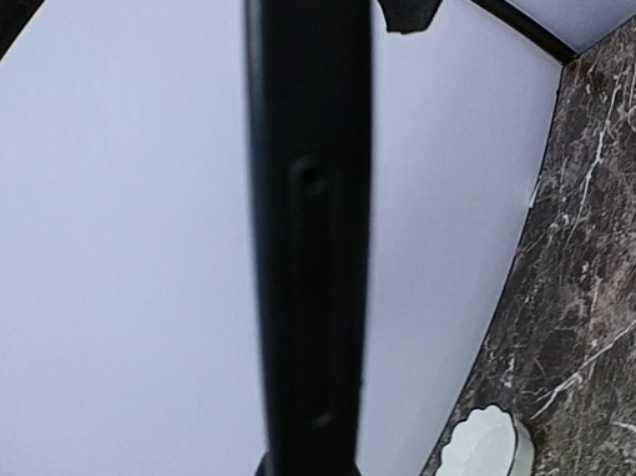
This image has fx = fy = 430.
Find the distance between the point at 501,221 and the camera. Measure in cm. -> Approximately 67.2 cm.
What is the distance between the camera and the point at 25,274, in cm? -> Approximately 54.2 cm.
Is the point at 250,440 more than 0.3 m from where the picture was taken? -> Yes.
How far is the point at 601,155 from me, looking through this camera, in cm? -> Approximately 51.0 cm.
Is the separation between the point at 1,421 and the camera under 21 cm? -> No.
